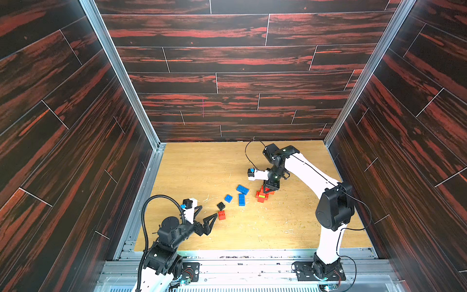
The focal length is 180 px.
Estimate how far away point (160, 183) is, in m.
1.039
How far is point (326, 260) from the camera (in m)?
0.646
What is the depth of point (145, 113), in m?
1.065
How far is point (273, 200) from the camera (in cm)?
96.7
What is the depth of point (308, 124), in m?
1.150
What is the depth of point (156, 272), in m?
0.547
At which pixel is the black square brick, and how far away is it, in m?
(221, 205), 0.924 m
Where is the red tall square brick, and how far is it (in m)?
(222, 214), 0.878 m
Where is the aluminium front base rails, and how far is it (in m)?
(220, 269), 0.765 m
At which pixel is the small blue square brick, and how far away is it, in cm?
(228, 198), 95.4 cm
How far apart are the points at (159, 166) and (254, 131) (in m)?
0.648
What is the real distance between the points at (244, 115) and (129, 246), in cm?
90.2
